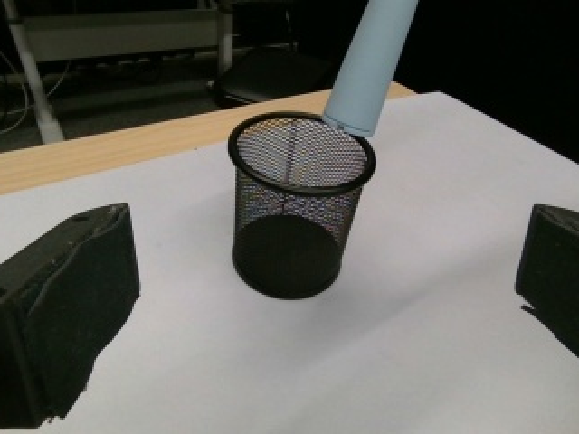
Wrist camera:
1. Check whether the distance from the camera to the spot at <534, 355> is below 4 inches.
No.
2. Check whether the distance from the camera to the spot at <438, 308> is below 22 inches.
Yes.
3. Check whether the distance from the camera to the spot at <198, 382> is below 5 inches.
No.
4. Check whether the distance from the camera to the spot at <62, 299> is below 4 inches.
Yes.
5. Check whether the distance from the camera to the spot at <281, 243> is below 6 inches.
No.
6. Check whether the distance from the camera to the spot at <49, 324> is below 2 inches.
No.
